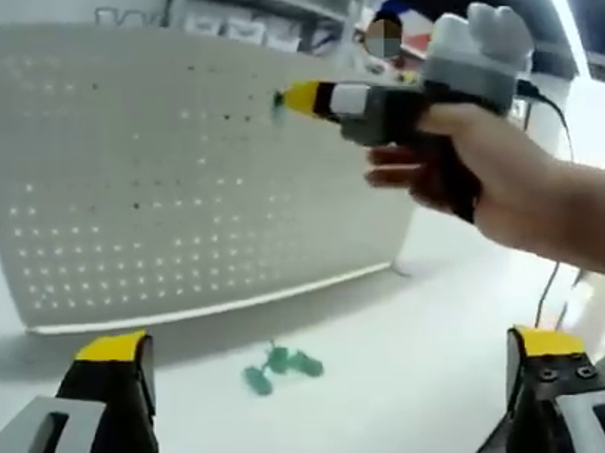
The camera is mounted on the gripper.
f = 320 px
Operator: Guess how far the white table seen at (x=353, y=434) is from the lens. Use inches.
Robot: 11.8 inches
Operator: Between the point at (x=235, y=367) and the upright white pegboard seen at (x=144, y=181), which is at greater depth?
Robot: the point at (x=235, y=367)
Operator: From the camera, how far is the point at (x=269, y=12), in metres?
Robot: 2.373 metres
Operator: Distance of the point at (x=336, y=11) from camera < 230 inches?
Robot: yes
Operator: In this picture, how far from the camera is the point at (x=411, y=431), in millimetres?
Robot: 302 millimetres
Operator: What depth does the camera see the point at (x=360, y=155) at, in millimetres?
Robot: 484 millimetres
